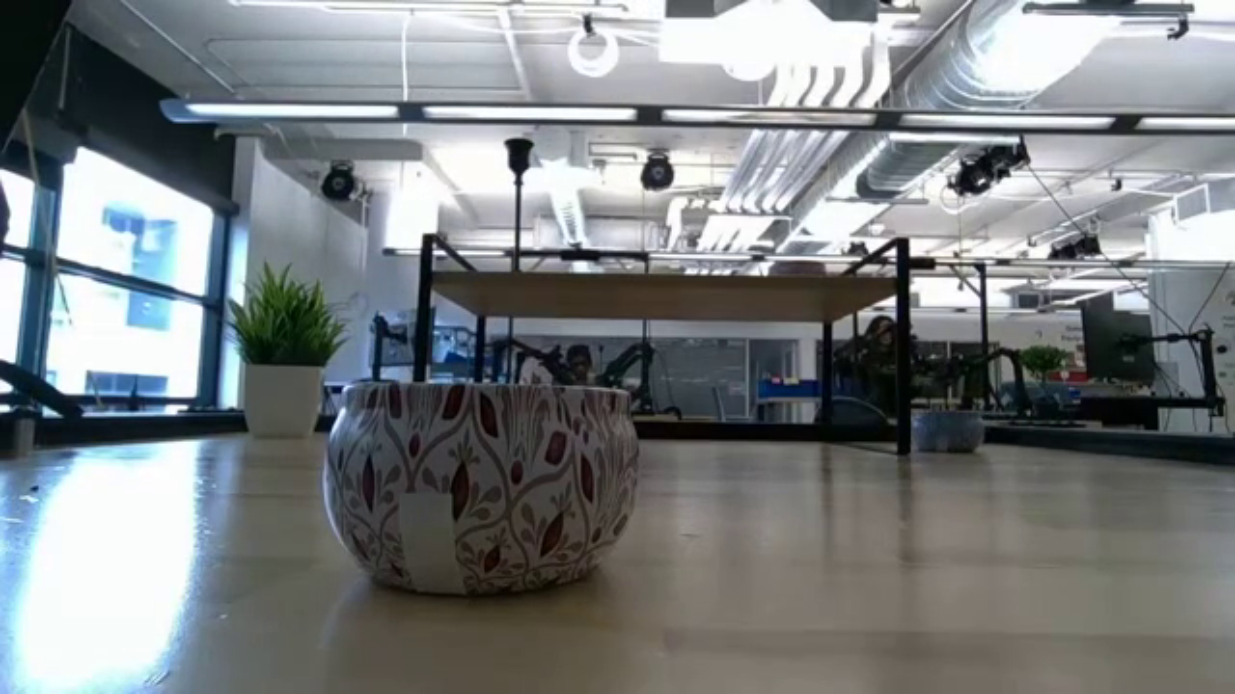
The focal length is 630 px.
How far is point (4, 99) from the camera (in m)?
0.380
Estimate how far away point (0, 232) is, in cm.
39.2
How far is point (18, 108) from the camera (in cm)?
38.8
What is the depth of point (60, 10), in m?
0.389
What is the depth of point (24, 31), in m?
0.376
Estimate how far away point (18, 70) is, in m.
0.380
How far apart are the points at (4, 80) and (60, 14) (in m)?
0.053
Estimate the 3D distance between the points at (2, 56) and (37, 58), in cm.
1.8
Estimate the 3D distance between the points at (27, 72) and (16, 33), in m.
0.022
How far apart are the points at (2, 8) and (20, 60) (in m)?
0.029
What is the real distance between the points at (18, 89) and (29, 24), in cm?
4.0
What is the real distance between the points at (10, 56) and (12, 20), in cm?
2.1
